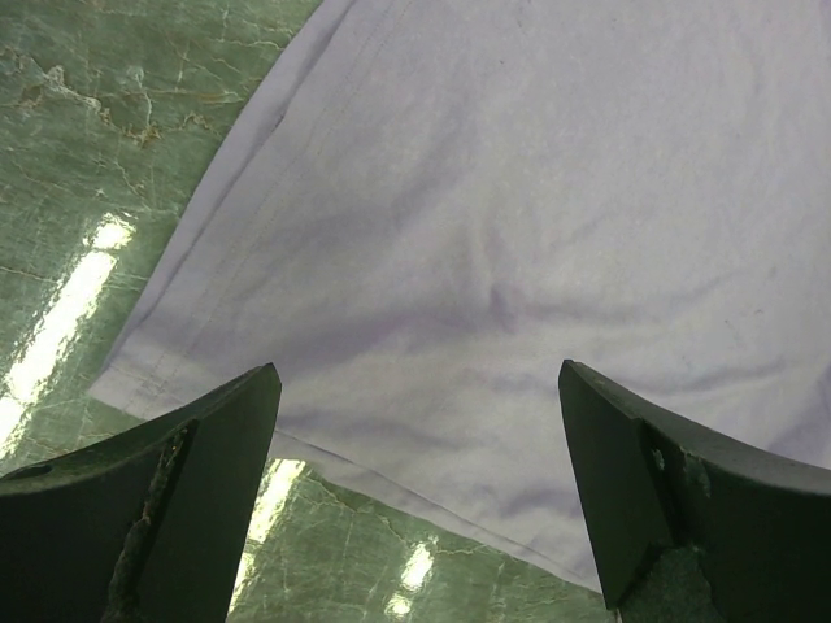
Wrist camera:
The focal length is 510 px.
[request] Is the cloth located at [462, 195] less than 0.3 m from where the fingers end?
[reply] yep
